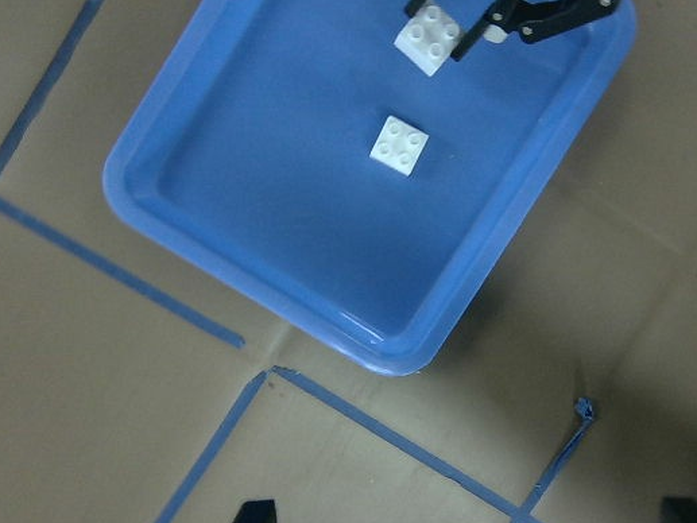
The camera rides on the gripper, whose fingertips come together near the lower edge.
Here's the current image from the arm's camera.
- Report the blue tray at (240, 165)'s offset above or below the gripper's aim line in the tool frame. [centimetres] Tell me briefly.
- Shift 11.2 cm up.
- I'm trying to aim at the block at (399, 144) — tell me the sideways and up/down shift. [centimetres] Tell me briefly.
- About 3.0 cm left and 12.7 cm up.
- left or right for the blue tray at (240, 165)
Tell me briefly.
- Hmm, left.
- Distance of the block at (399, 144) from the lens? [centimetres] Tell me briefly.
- Looks like 47.1 cm.
